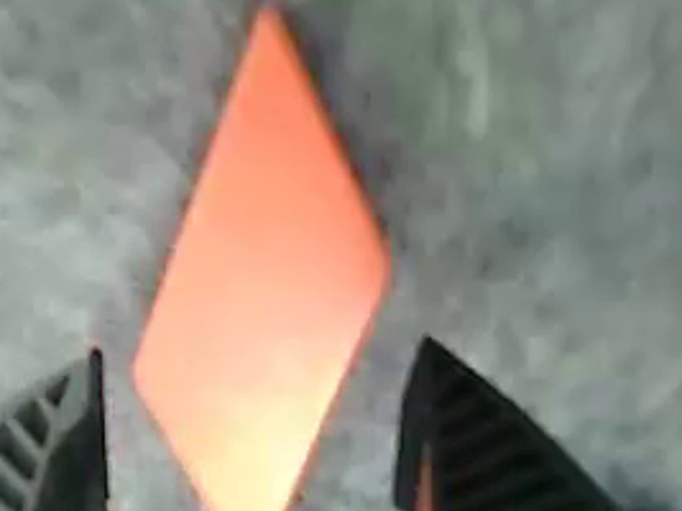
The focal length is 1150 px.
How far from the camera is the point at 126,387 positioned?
0.502 ft

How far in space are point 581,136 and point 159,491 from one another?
2.88 inches

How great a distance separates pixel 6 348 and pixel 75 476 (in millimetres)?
42

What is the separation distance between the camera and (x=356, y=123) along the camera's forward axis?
0.14 meters

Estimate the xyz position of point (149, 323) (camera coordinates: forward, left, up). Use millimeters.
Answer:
(144, 24, -9)

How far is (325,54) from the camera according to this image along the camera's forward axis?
138 mm

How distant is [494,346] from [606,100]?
34 millimetres

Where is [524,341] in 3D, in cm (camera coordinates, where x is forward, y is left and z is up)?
(15.3, -2.4, -1.1)

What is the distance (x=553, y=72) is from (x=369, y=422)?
0.169 ft

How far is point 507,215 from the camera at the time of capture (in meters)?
0.15

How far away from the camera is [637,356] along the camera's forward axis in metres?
0.15

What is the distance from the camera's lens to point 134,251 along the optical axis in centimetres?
14.6

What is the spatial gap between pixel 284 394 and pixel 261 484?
1.4cm

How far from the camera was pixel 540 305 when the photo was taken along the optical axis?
15.1 cm

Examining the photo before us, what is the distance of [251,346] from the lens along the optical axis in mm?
139

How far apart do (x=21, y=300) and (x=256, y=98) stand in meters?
0.04

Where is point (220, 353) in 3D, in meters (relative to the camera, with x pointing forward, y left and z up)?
(0.141, 0.015, -0.012)

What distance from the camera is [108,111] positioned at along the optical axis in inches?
5.50
